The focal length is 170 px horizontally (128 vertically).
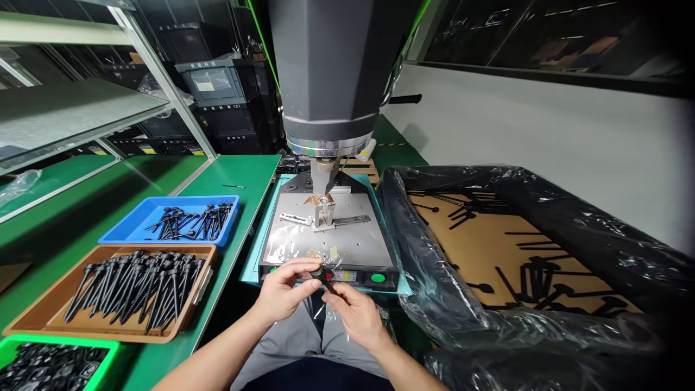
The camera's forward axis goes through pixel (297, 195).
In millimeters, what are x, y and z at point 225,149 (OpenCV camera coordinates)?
(-624, -533, 1480)

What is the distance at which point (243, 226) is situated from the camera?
0.601 metres

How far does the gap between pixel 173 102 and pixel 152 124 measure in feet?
2.576

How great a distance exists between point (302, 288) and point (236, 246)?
0.348 metres

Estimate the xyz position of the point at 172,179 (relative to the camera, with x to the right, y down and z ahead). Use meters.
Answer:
(-0.832, -0.142, 1.134)

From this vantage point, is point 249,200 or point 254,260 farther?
point 249,200

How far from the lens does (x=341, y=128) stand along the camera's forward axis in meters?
0.219

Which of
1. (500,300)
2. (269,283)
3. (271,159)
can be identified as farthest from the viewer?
(271,159)

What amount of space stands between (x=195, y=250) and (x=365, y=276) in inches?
20.29

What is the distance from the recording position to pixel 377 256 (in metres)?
0.482

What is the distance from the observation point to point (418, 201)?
2.302 ft

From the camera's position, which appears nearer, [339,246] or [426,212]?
[339,246]

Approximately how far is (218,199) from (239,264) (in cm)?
33.0

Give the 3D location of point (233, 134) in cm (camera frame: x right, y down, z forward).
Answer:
(-51.9, -67.3, 140.2)

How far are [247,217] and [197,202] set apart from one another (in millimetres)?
232

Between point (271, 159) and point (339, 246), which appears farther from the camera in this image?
point (271, 159)

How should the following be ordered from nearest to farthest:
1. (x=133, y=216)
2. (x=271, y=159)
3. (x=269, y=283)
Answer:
(x=269, y=283)
(x=133, y=216)
(x=271, y=159)

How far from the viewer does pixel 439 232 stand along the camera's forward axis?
59.5cm

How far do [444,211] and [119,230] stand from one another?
118.4cm

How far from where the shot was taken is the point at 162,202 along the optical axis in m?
0.699

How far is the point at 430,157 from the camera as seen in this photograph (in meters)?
2.086

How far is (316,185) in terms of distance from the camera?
15.50 inches

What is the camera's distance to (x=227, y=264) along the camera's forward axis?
0.495 metres
